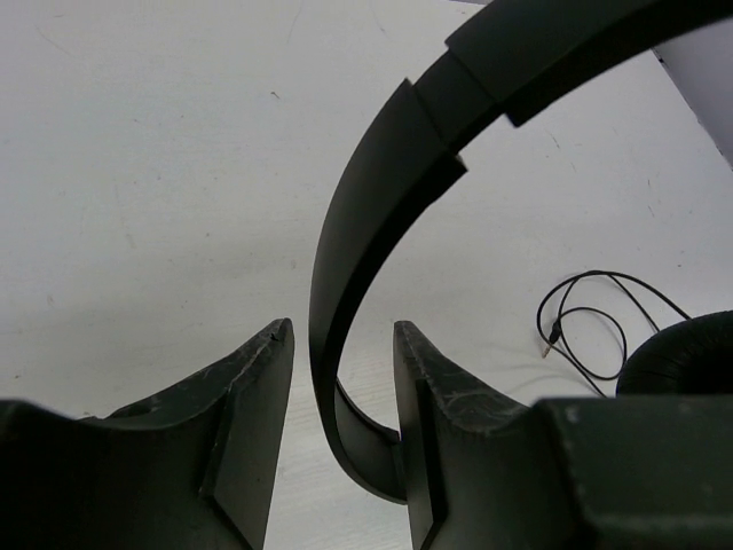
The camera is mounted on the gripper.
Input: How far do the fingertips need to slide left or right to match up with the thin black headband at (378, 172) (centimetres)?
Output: right: 1 centimetre
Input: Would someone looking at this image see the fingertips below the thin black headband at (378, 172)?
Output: yes
